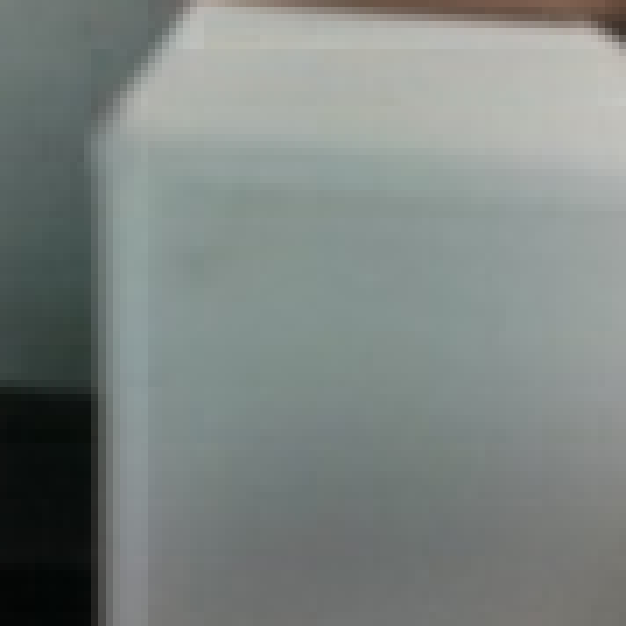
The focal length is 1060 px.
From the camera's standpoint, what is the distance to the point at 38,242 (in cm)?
9.1

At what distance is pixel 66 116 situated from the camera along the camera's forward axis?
0.09 m

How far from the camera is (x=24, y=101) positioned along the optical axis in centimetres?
8.8

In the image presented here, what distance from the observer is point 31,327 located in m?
0.09

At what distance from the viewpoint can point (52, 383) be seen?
0.310ft

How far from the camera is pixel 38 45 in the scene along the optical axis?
8.7 centimetres

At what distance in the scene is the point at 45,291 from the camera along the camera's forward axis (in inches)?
3.63

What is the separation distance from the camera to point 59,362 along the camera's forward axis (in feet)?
0.31

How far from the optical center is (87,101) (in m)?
0.09
